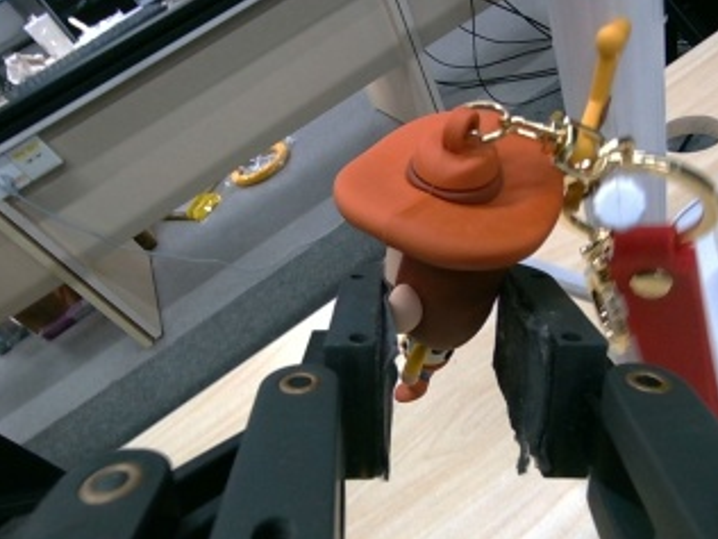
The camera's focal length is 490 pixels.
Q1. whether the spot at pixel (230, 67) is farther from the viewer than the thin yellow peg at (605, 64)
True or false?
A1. true

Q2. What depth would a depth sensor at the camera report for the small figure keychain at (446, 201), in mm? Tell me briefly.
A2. Depth: 83 mm.

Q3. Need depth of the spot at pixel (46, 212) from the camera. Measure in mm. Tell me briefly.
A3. Looks like 1467 mm.

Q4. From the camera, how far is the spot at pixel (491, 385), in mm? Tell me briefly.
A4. It's 301 mm away.

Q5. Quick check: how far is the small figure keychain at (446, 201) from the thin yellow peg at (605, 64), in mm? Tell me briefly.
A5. My estimate is 42 mm.

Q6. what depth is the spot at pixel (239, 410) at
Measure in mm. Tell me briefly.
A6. Approximately 383 mm.

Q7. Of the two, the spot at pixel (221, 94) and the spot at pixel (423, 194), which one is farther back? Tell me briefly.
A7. Probably the spot at pixel (221, 94).

